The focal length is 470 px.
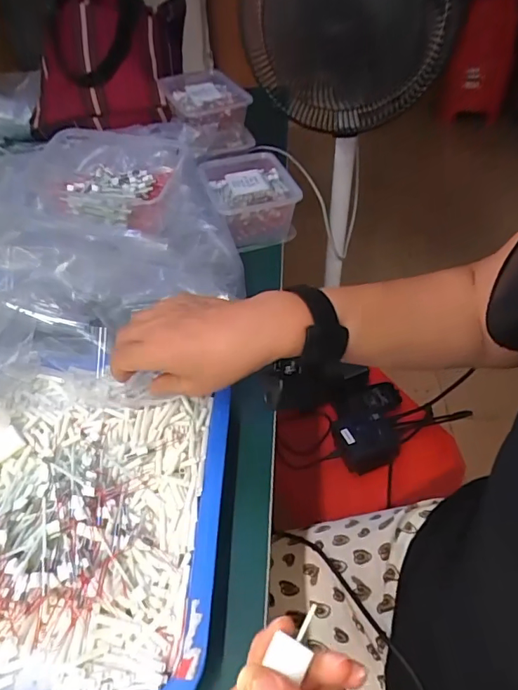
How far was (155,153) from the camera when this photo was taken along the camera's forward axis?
1.965 feet

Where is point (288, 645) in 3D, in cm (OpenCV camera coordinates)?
(1.5, 14.7, 23.1)

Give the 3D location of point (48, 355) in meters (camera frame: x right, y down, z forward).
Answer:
(-0.200, 0.010, 0.450)

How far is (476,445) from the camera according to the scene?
0.949 metres

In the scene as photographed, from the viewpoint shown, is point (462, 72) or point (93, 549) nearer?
point (93, 549)

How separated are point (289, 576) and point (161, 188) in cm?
44.7

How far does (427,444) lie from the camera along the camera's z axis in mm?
718

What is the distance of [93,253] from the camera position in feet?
1.370

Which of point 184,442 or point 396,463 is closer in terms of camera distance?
point 184,442

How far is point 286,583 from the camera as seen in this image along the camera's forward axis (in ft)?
1.570

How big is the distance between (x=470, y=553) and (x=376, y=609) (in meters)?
0.177

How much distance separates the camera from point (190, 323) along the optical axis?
0.365m

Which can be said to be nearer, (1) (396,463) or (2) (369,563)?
(2) (369,563)

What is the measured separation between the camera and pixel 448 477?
68.5 centimetres

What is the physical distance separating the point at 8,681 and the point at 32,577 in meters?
0.055

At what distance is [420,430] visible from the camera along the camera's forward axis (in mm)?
736

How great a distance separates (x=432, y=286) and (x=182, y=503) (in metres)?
0.268

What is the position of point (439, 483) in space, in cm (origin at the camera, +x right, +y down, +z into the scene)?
(25.9, 19.9, 68.1)

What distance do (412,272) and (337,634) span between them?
231.3 cm

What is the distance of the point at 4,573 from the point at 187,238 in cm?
37.5

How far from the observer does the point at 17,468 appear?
1.272 feet

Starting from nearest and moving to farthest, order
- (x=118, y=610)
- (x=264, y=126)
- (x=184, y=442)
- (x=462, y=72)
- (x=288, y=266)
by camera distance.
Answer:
(x=118, y=610), (x=184, y=442), (x=264, y=126), (x=288, y=266), (x=462, y=72)

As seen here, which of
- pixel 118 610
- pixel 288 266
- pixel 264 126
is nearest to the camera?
pixel 118 610
